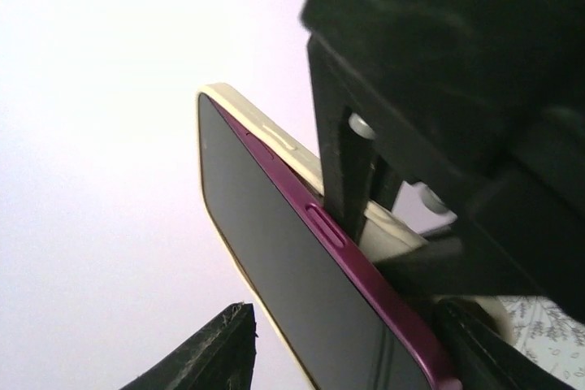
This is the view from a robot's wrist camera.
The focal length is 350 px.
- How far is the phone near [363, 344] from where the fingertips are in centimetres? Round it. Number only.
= 1
